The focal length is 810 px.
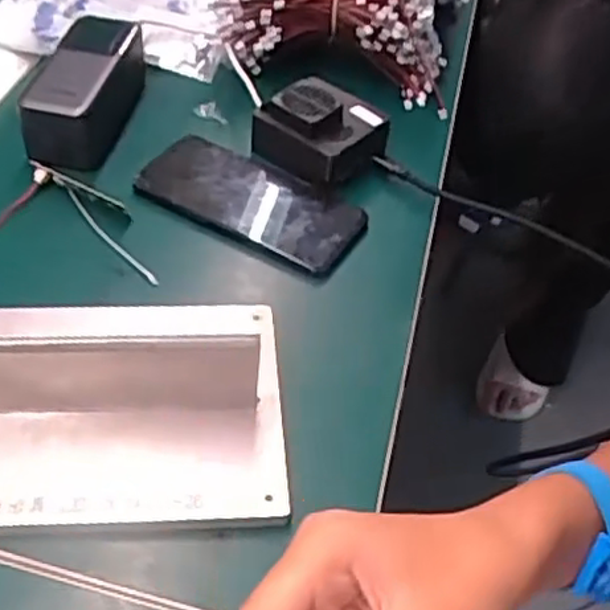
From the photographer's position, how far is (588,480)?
336mm

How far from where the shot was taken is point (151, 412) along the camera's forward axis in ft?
1.392

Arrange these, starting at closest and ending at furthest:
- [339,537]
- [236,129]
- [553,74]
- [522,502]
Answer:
[339,537] → [522,502] → [236,129] → [553,74]

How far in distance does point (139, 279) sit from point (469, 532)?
0.954ft

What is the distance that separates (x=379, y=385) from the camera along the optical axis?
1.606 feet

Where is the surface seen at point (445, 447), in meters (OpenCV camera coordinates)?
(0.237, 0.243, 1.390)

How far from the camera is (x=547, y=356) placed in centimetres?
120.0

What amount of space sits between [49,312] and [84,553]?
0.150 m

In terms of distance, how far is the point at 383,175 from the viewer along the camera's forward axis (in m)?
0.585

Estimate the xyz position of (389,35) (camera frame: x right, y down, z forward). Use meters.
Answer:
(0.065, -0.209, 0.633)

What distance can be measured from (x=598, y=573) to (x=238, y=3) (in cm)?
48.6

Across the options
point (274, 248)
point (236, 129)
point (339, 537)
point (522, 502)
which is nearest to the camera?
point (339, 537)

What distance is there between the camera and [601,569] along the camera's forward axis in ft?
1.099

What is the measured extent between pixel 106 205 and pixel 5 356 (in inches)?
6.90

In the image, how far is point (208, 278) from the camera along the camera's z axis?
51.8 centimetres

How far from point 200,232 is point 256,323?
0.097m

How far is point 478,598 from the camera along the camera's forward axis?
0.880 feet

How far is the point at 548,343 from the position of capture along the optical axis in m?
1.179

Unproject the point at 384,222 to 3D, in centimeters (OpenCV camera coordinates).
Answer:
(5.4, -5.7, 56.4)

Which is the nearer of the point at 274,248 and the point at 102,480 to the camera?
the point at 102,480

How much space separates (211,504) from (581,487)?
17.1 centimetres

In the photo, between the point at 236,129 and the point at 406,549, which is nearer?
the point at 406,549

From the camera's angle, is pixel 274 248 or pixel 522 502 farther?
pixel 274 248
